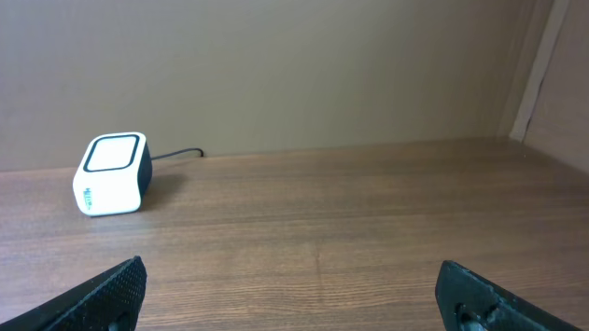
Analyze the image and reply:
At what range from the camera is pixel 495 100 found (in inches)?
24.61

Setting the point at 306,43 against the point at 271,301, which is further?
the point at 306,43

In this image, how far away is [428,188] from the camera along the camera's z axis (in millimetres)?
480

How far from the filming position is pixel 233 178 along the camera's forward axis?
53.4 cm

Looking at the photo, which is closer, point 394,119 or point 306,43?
point 306,43

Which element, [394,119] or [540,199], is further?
[394,119]

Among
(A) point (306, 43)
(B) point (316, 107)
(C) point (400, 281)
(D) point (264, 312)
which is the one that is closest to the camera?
(D) point (264, 312)

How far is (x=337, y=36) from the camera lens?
0.543m

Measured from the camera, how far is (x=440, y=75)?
1.943 feet

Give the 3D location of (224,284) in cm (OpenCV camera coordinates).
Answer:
(-7.4, 12.7, 32.0)

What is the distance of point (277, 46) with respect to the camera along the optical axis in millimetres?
542

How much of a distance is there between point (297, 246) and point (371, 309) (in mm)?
114

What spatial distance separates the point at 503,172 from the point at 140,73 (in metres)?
0.665

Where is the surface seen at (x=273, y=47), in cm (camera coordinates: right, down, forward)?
(-3.7, -21.3, 54.1)

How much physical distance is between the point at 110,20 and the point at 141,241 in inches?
14.82

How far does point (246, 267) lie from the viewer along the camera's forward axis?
34.3 cm

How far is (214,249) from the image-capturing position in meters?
0.371

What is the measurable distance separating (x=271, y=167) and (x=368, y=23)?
312mm

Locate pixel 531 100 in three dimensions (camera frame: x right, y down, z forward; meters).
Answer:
(0.481, -0.133, 0.613)

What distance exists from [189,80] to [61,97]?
23.9cm

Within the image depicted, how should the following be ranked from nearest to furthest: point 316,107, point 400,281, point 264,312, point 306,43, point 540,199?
point 264,312 → point 400,281 → point 540,199 → point 306,43 → point 316,107

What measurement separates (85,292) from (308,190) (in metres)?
0.425

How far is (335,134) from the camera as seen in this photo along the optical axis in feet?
2.064
